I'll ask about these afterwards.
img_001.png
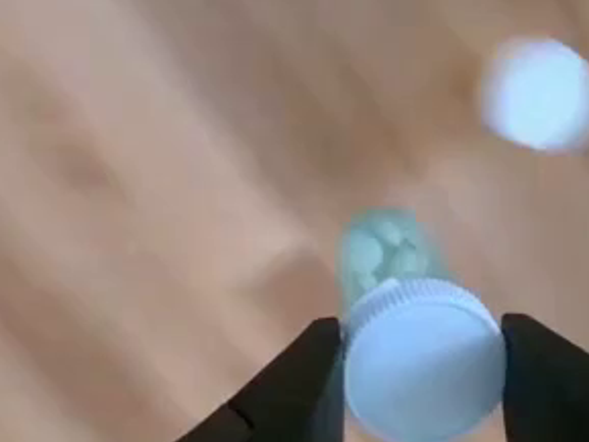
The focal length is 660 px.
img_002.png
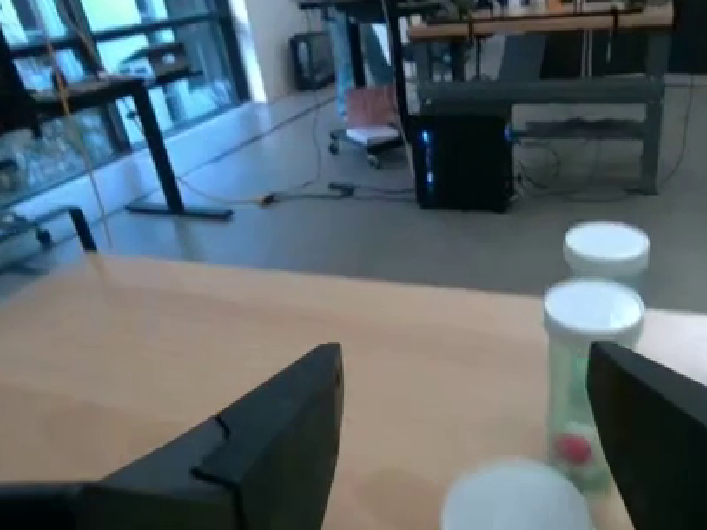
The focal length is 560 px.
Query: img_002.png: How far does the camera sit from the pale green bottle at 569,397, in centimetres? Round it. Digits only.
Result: 16
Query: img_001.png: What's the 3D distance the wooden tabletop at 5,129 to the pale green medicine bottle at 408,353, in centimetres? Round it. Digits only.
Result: 20
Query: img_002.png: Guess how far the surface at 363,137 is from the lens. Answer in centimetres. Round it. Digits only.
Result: 351
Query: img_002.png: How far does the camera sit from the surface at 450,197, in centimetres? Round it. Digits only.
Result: 275
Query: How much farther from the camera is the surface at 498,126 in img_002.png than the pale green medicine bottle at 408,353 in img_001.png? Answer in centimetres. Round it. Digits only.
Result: 241
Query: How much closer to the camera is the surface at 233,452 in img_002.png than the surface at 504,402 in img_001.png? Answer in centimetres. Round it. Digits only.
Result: 3
